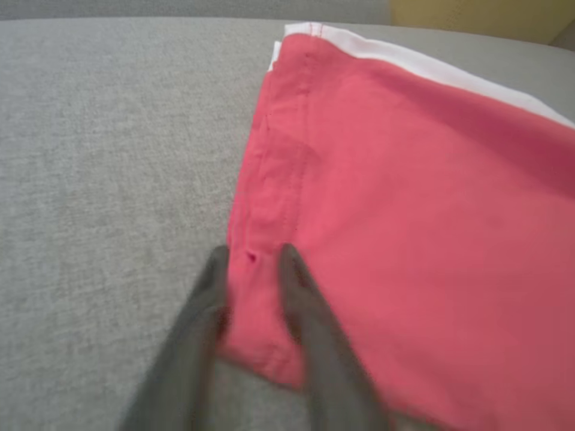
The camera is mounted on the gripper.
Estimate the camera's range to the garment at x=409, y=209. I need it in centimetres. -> roughly 11.6 centimetres
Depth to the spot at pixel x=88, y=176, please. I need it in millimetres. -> roughly 98 millimetres
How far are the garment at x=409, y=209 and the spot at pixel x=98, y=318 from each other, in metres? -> roughly 0.112 metres
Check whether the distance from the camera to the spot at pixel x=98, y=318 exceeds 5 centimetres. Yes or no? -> yes
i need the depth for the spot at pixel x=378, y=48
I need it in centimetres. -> roughly 14.7 centimetres
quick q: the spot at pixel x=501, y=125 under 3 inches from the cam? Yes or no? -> no
